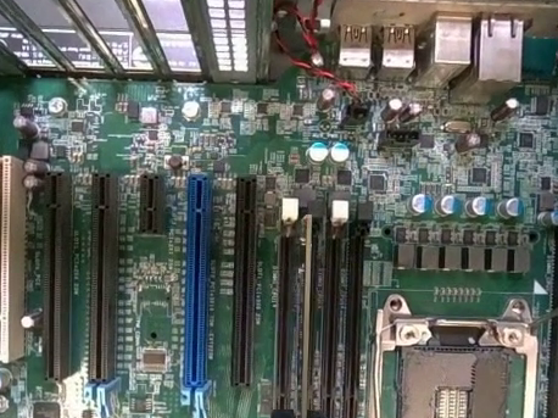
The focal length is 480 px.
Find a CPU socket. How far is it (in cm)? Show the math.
Pixel: (456, 401)
Edge pixels: (370, 389), (536, 396)
Span in the image = √((536 - 370)² + (396 - 389)²) = 166 px
True span ≈ 7.7 cm
Depth = focal length · true span / span in the image = 480 · 7.7 / 166 = 22.3 cm
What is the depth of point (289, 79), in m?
0.211
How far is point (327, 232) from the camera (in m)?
0.207
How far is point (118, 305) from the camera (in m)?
0.213
